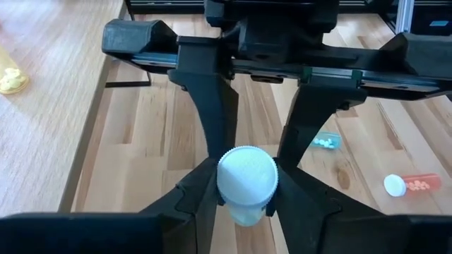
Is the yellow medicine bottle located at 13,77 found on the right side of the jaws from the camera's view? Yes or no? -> no
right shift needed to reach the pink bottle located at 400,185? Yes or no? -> yes
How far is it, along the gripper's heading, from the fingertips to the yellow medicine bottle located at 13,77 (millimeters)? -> 80 mm
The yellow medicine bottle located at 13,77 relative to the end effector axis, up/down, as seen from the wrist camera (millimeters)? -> up 33 mm
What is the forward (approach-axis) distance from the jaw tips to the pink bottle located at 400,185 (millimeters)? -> 148 mm
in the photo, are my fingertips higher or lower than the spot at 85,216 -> higher
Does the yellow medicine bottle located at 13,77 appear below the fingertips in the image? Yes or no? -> no
